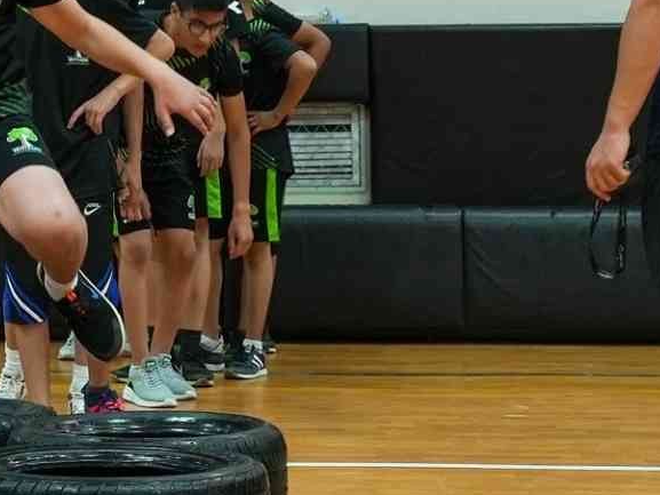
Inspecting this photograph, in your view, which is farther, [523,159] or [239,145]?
[523,159]

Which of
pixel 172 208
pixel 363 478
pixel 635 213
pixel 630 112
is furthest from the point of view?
pixel 635 213

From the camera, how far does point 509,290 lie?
10264 mm

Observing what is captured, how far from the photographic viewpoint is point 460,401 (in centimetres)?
816

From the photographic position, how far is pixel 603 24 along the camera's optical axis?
10.4 meters

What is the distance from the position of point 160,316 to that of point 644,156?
344cm

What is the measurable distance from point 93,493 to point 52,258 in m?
0.60

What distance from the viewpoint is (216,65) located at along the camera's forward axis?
7647 millimetres

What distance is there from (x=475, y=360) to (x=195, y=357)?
67.5 inches

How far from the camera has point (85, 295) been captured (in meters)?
5.15

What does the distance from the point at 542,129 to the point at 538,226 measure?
1.89 feet

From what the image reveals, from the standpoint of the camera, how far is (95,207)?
6611 mm

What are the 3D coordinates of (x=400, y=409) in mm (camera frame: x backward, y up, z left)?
(-7889, -675, -293)

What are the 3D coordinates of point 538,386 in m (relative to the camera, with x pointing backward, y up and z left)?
(-8.66, -0.63, -0.95)

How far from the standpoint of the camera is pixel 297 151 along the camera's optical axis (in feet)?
35.1

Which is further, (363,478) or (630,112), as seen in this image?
(363,478)

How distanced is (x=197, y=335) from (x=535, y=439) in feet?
6.74

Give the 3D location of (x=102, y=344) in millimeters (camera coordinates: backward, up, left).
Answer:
(-5264, -274, 641)

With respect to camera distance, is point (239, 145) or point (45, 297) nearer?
point (45, 297)

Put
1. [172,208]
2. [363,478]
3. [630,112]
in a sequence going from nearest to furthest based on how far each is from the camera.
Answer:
[630,112], [363,478], [172,208]

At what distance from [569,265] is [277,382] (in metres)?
2.21

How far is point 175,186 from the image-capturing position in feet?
25.1

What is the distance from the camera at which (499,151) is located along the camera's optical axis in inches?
412
